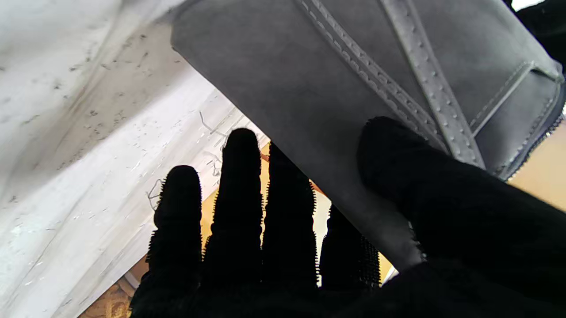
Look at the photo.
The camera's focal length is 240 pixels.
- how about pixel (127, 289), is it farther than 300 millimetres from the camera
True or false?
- true
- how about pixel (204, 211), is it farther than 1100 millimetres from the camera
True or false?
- false
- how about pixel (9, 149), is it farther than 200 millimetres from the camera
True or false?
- false
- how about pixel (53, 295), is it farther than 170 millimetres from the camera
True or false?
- true
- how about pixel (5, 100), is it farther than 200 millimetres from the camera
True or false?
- false
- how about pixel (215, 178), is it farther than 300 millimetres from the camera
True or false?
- true
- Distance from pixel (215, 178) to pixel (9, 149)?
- approximately 351 millimetres
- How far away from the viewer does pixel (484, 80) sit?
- approximately 90 millimetres
